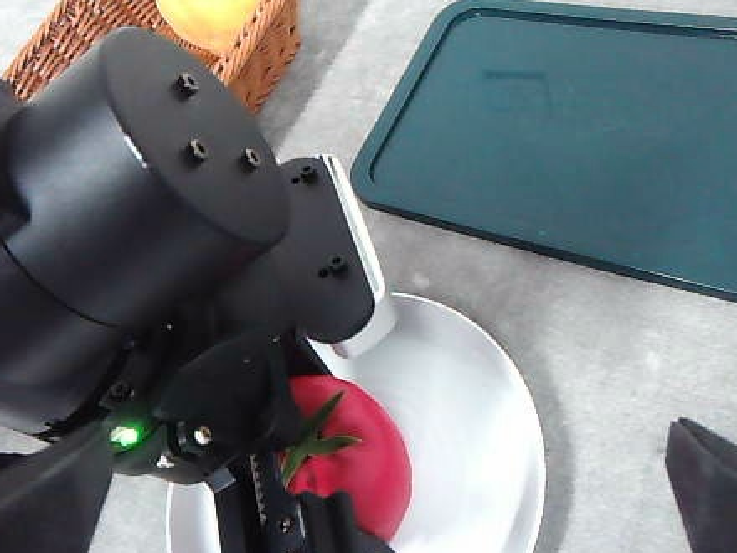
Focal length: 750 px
Looking at this photo, what's the depth of the tomato (m)? roughly 0.289 meters
Right or left: which way to slide the gripper toward the white plate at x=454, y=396? right
camera view, up or down, to get the fingers pointed at the tomato down
Q: lateral offset of the tomato from the end effector's fingertips. I need it in m. 0.008 meters to the left
tcp to the white plate along the approach axis, how far
I need it in m. roughly 0.208 meters
